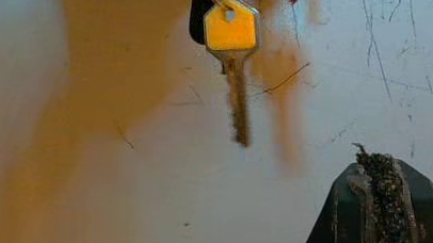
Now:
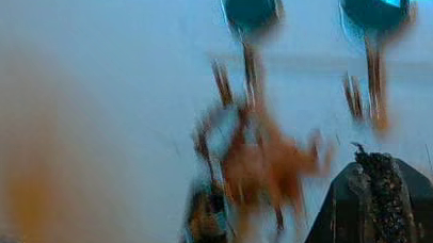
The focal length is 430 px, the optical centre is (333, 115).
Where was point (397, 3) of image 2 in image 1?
out of view
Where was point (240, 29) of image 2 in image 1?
out of view
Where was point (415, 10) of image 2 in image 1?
out of view
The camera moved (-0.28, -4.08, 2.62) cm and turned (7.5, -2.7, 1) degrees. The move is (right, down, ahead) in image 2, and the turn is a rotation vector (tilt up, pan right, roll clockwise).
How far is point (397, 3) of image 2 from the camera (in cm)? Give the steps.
In image 1: out of view, so can't triangulate
Depth ≈ 11.7 cm
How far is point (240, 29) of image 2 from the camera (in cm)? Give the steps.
In image 1: out of view, so can't triangulate
Depth ≈ 13.8 cm
